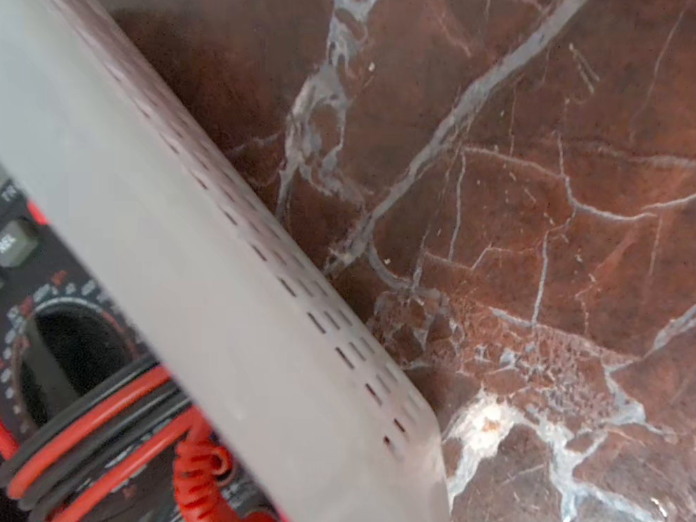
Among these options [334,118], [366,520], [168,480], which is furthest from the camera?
[334,118]

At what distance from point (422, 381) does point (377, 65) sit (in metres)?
0.097

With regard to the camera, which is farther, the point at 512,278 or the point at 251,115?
the point at 251,115

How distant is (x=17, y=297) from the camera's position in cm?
14.0

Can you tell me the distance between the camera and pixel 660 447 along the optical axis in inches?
5.03

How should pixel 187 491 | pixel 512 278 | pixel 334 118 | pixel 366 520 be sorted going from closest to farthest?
pixel 366 520
pixel 187 491
pixel 512 278
pixel 334 118

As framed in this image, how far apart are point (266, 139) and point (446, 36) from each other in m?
0.068

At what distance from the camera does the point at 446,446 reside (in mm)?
159

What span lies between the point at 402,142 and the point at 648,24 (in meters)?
0.077

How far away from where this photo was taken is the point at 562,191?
0.440ft

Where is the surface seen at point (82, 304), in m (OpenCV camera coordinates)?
(-0.062, 0.011, 0.131)

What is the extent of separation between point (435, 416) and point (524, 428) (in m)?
0.031

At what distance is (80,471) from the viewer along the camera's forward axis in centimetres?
12.1

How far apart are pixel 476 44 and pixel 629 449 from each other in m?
0.128

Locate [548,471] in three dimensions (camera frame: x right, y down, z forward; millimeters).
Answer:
(67, 66, 144)

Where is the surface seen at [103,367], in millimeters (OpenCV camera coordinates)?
(-58, 26, 133)

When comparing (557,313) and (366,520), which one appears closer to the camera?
(366,520)

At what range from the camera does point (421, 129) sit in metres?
0.151

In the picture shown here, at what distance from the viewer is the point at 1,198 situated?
0.454 ft

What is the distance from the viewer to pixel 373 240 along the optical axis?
162mm

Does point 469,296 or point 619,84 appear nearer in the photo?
point 619,84

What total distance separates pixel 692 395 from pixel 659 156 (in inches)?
2.70

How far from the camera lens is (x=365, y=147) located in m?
0.160
